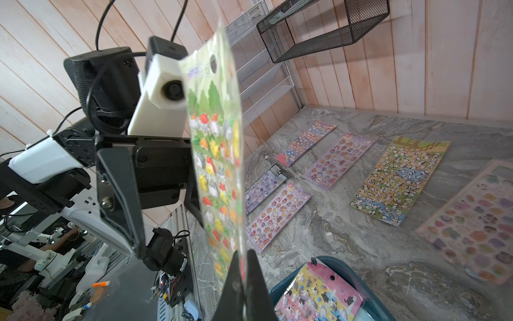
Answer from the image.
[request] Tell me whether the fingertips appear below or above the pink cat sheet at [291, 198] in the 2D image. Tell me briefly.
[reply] In the 2D image, the fingertips are below the pink cat sheet at [291, 198].
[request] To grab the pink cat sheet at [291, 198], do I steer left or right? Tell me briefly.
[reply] Right.
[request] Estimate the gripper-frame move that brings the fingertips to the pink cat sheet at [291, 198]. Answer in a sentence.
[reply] The TCP reaches the pink cat sheet at [291, 198] after a tool-frame translation of 0.127 metres to the right, 0.240 metres down and 0.352 metres forward.
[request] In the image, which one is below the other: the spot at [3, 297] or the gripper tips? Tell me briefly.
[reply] The spot at [3, 297] appears below the gripper tips in the image.
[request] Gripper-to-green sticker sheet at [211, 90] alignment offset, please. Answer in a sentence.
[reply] Move 0.019 metres to the left and 0.075 metres up to align with the green sticker sheet at [211, 90].
